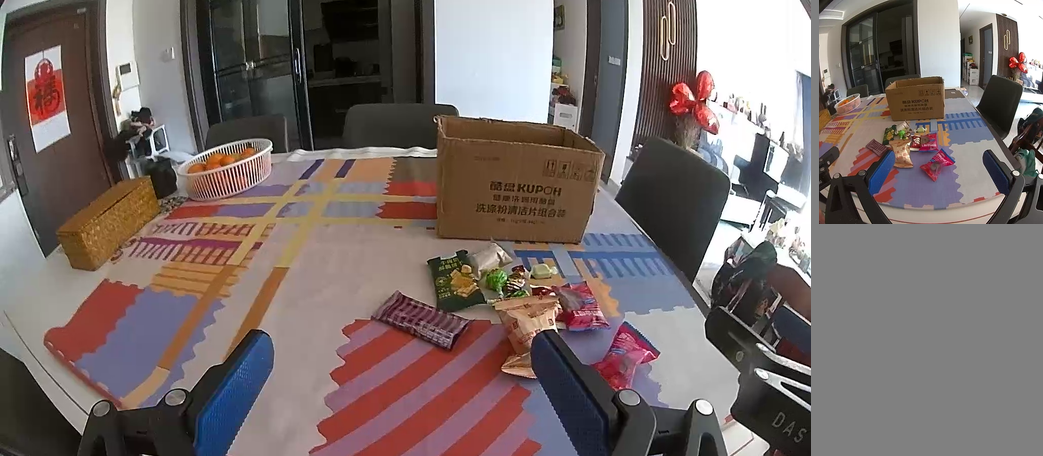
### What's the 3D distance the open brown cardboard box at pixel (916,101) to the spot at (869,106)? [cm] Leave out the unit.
44.5

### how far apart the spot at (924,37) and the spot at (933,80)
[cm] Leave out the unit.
119.8

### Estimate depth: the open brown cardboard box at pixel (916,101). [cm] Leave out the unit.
41.1

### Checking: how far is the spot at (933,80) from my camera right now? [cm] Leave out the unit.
51.0

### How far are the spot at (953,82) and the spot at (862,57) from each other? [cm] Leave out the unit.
174.8

